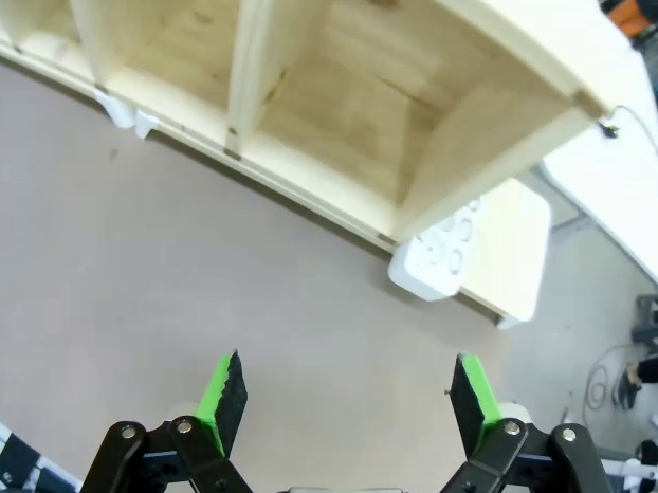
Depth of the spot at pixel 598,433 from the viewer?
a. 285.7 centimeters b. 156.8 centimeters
b. 156.8 centimeters
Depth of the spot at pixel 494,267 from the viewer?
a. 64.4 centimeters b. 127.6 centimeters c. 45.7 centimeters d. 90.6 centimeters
c. 45.7 centimeters
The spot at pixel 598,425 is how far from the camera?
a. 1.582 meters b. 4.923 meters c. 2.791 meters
a. 1.582 meters
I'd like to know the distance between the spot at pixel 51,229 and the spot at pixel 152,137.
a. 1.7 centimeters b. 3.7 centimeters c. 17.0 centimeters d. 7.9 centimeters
c. 17.0 centimeters
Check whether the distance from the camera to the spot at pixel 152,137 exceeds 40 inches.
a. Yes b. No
b. No
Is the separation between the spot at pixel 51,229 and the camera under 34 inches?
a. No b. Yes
b. Yes
